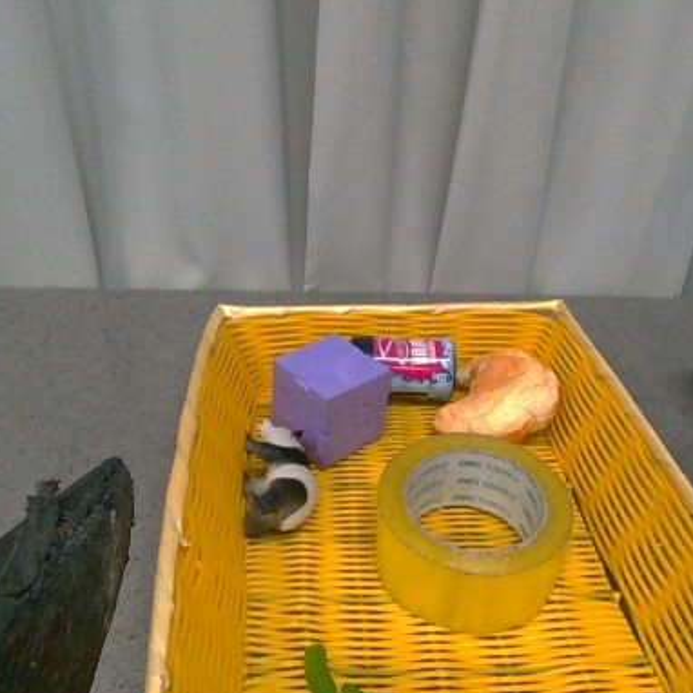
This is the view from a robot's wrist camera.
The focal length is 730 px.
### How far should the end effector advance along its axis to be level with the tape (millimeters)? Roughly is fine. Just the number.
182

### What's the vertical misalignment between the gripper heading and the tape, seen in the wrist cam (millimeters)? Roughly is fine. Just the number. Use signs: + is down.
+223

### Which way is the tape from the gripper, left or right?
right

